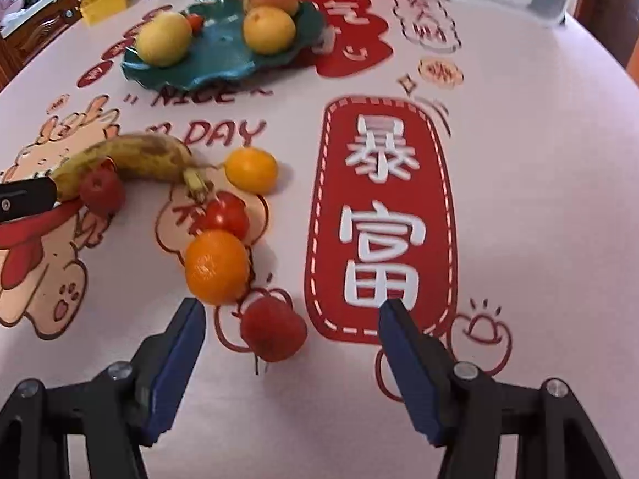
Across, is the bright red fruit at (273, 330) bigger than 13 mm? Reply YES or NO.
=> YES.
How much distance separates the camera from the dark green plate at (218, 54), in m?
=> 0.338 m.
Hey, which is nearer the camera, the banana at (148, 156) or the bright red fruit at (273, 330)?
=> The bright red fruit, it seems.
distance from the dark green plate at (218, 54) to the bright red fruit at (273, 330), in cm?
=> I'd say 30.8 cm.
